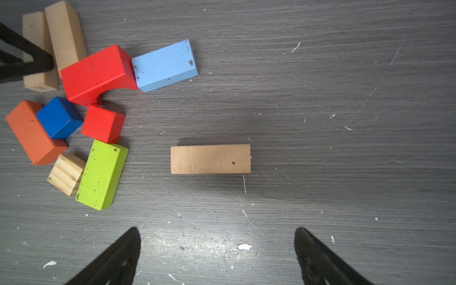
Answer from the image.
In camera coordinates, the lone tan bar at (210, 159) has a depth of 14.6 centimeters.
The true width of the lone tan bar at (210, 159) is 2.4 centimeters.
Judging from the image, the lone tan bar at (210, 159) is about 7.3 centimeters long.
